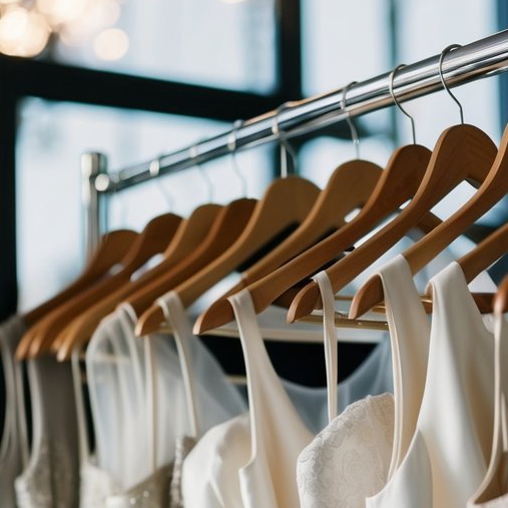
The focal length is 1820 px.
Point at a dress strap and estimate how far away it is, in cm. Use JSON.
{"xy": [406, 351], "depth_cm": 152.3}
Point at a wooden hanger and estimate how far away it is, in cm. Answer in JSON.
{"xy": [504, 173], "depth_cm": 155.1}
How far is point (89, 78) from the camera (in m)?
2.29
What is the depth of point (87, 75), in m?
2.29
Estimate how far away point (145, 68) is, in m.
2.38
